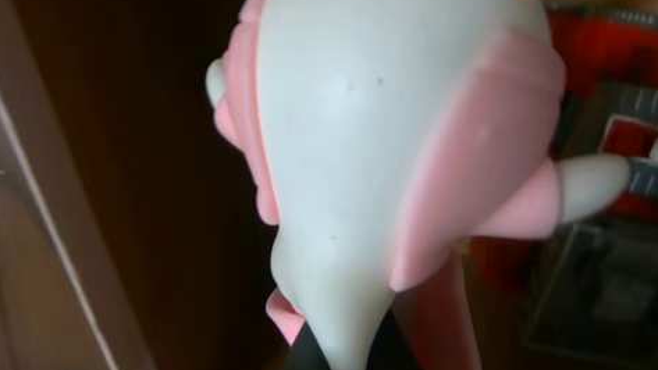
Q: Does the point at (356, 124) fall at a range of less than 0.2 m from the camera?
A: Yes.
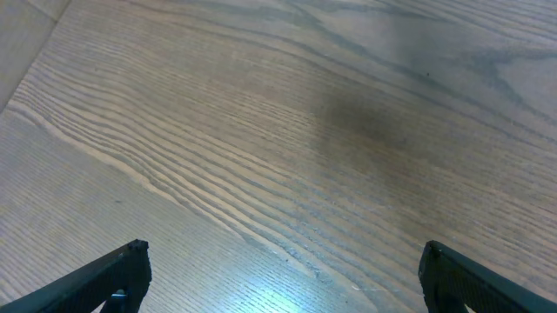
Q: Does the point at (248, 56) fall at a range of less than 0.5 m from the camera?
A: Yes.
